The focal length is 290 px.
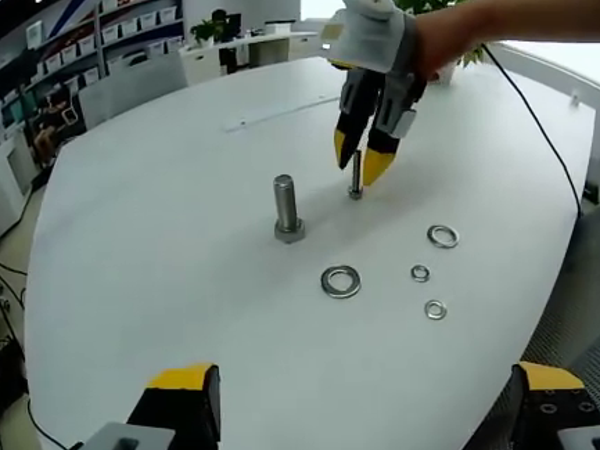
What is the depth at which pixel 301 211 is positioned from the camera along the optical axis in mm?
334

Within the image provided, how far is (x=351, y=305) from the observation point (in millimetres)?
233

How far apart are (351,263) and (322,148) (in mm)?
241

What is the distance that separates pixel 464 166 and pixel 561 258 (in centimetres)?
20.9

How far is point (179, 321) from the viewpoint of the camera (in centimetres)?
23.3

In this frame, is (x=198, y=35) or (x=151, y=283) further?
(x=198, y=35)

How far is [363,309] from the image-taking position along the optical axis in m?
0.23

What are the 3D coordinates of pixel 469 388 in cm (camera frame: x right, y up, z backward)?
(11.8, -12.0, -16.3)

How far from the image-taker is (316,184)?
0.37m

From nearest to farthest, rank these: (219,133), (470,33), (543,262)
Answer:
(470,33) < (543,262) < (219,133)

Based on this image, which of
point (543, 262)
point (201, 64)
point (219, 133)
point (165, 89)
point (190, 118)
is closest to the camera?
point (543, 262)

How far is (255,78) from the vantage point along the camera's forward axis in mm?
910

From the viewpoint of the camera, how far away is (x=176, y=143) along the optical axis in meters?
0.53

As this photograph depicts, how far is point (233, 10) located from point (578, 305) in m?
4.91

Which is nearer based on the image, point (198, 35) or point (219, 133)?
point (219, 133)

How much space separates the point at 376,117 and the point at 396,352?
0.21 m

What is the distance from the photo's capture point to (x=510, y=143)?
476 mm

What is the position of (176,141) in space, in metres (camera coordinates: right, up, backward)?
(-0.251, 0.165, -0.535)

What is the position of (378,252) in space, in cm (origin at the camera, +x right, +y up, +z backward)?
(7.6, -2.7, -27.6)

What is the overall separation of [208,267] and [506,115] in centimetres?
81.2

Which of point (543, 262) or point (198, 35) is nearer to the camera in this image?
point (543, 262)

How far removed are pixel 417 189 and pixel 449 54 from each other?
0.603 ft

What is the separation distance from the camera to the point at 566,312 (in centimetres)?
19.1
